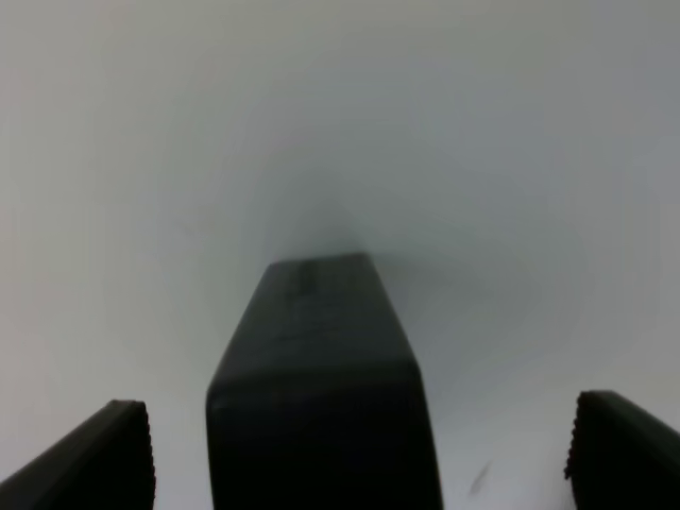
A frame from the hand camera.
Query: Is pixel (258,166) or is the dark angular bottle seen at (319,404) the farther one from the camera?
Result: Pixel (258,166).
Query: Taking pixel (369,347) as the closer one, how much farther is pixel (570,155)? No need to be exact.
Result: 10 cm.
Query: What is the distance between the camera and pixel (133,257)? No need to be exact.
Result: 21 cm.
